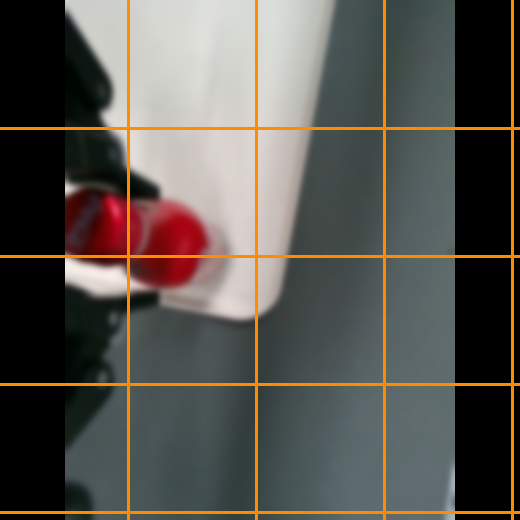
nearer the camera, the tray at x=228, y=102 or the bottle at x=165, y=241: The bottle
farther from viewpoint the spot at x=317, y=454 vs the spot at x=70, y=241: The spot at x=317, y=454
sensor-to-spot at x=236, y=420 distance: 30.4 centimetres
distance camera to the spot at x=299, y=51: 31.2 centimetres
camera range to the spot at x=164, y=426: 30.3 centimetres
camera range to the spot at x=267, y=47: 31.2 centimetres
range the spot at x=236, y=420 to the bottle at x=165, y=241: 21.6 centimetres
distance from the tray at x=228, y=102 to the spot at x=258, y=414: 29.0 centimetres
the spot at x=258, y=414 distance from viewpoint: 30.4 centimetres
